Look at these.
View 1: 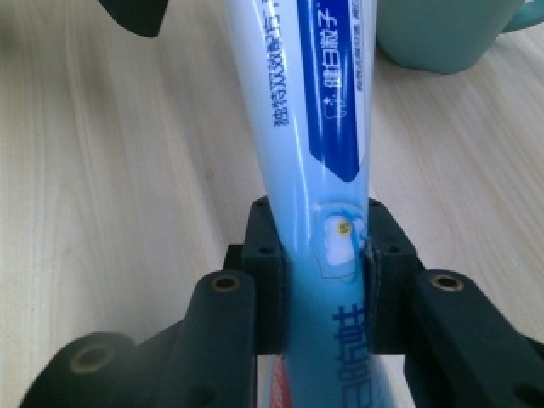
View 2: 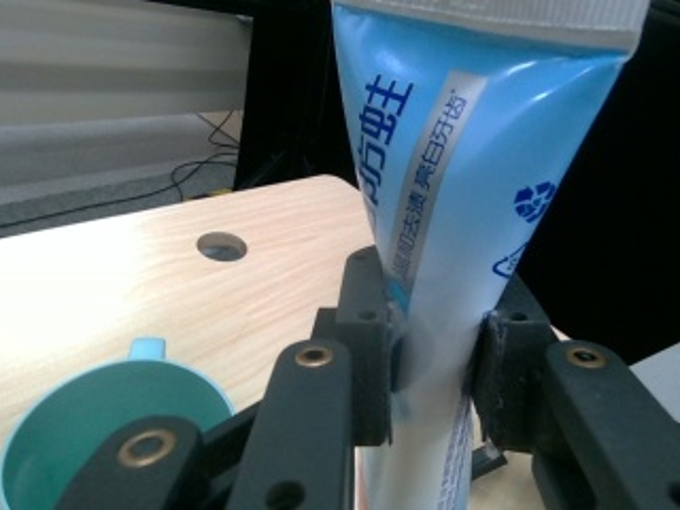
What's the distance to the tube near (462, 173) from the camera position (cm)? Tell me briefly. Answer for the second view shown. 6.7 cm, roughly.
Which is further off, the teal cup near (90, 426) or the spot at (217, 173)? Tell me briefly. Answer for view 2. The spot at (217, 173), it's more distant.
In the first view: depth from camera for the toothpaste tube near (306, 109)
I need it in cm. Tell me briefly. Close to 7.0 cm.
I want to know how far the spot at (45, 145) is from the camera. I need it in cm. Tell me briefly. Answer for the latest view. 168.9 cm or so.
